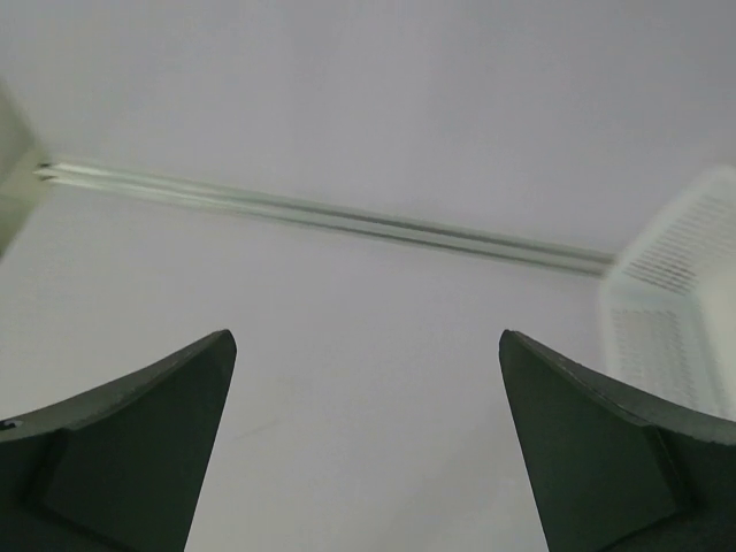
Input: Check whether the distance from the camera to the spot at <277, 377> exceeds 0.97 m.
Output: nope
